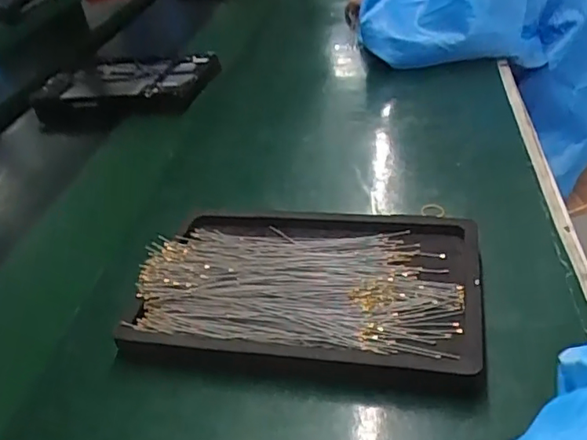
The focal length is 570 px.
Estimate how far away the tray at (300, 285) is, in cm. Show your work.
Edge pixels: (141, 267), (482, 299)
Real size ≈ 26.0 cm
Size in pixels = √((482 - 141)² + (299 - 267)²) = 342 px
Distance from the camera = focal length × real size / size in pixels = 570 × 26.0 / 342 = 43.3 cm
